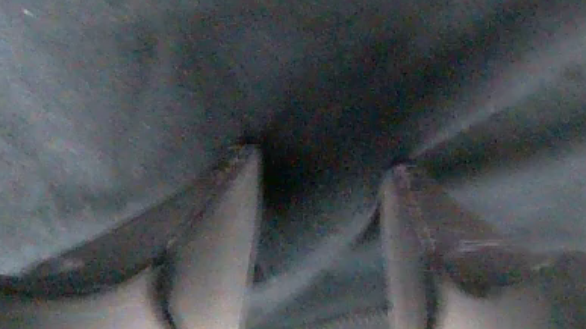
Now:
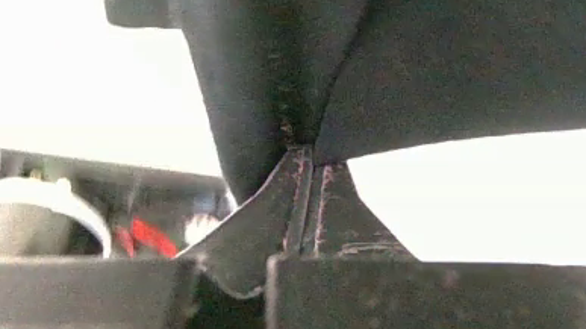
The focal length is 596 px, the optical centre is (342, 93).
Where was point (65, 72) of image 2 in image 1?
out of view
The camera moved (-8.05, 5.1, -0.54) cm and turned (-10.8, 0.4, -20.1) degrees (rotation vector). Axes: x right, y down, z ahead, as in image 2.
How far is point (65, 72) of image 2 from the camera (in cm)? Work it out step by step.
In image 1: out of view, so can't triangulate
Depth ≈ 24.2 cm
